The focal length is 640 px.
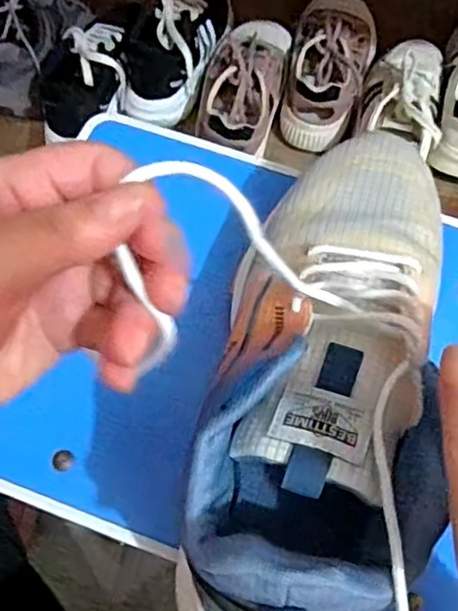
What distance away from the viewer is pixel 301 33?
0.84m

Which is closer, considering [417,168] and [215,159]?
[417,168]

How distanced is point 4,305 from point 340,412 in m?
0.14

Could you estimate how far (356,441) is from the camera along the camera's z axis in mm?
252

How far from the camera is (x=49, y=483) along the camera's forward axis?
1.061 ft

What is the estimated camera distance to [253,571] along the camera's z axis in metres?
0.20

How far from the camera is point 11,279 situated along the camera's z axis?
18.9 cm

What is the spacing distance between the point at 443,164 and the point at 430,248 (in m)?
0.50

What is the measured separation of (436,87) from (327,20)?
0.15 metres

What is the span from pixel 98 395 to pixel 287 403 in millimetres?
118

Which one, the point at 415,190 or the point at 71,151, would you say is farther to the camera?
the point at 415,190

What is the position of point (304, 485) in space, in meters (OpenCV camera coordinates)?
(0.029, 0.069, 0.244)

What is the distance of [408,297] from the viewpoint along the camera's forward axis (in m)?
0.28

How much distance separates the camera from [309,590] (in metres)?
0.20

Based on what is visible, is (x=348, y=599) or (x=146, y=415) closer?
(x=348, y=599)

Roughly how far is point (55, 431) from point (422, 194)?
225mm

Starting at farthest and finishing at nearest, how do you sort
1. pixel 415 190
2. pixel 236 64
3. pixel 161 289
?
1. pixel 236 64
2. pixel 415 190
3. pixel 161 289

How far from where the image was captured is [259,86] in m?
0.77

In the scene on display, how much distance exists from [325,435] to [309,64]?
660 millimetres

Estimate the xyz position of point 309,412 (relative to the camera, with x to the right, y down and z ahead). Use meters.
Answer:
(0.033, 0.044, 0.260)

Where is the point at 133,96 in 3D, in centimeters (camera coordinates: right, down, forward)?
(-11.9, -25.8, 80.6)

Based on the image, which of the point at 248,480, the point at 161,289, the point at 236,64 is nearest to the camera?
the point at 161,289

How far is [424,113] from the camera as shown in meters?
0.74
